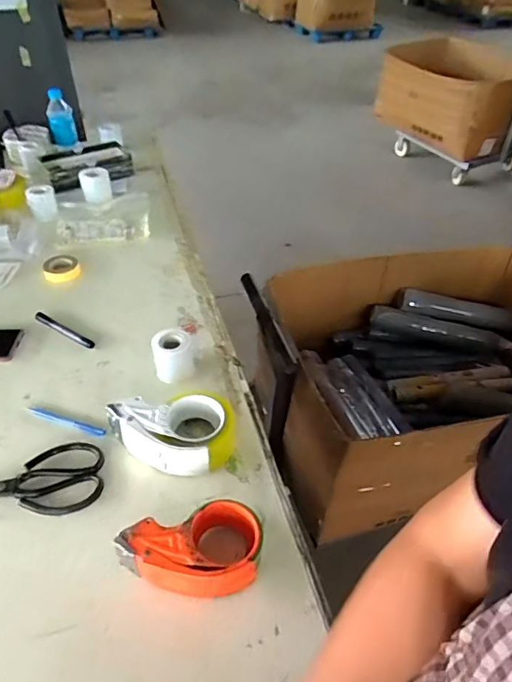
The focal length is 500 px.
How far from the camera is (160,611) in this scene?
52.8cm

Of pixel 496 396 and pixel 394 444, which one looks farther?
pixel 496 396

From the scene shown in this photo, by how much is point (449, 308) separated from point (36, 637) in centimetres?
129.1

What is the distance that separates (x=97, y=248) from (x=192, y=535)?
687 millimetres

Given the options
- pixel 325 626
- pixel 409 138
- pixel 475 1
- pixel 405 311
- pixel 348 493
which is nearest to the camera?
pixel 325 626

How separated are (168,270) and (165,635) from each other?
669mm

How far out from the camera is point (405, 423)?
129.4 cm

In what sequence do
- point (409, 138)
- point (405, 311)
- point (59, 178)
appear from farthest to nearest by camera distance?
1. point (409, 138)
2. point (405, 311)
3. point (59, 178)

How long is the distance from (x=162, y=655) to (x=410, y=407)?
3.278 feet

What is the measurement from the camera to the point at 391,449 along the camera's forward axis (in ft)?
3.261

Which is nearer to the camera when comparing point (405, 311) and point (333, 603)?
point (333, 603)

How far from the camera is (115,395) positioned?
0.771 meters

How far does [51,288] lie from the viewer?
93.2cm

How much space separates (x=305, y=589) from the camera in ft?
1.802

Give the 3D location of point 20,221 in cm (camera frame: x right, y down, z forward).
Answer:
(-50.7, -25.8, 109.0)

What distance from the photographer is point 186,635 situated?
0.513 m

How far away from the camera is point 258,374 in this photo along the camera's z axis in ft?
4.928

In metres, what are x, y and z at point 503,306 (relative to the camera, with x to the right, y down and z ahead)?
(0.703, -0.097, 1.396)

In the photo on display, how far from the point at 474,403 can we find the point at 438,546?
99.3 cm

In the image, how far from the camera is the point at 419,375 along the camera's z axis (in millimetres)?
1439

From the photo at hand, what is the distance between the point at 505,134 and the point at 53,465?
248.8 cm

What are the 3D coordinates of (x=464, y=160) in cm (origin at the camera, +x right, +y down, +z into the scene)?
(101.9, -88.0, 242.5)

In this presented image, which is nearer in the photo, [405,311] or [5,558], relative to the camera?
[5,558]
